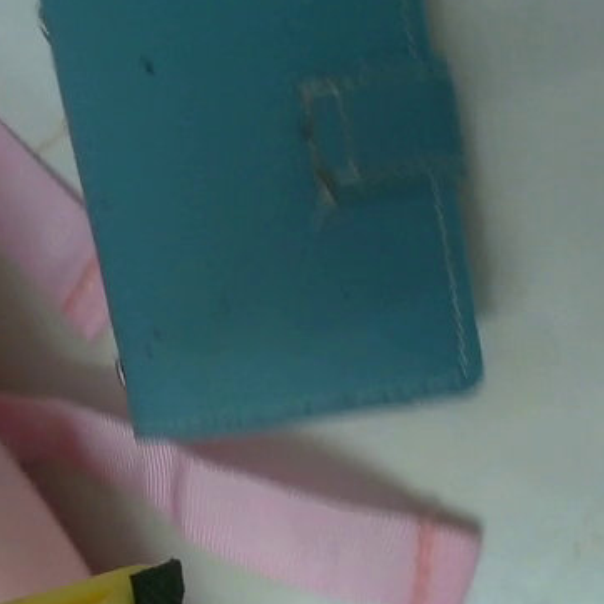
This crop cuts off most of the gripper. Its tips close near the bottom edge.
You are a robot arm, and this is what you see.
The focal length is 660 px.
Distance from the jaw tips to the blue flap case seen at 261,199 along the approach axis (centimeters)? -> 6.4 cm along the approach axis.
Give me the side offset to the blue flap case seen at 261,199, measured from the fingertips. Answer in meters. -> Roughly 0.028 m left.
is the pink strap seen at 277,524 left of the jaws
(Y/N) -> Y
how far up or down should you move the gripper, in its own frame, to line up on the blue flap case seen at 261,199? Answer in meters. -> Shift 0.043 m up.
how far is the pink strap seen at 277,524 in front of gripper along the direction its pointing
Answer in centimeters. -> The pink strap seen at 277,524 is 5.7 cm ahead.
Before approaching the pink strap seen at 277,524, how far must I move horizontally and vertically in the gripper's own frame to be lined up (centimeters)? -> You'd move 3.0 cm left and 3.5 cm down.
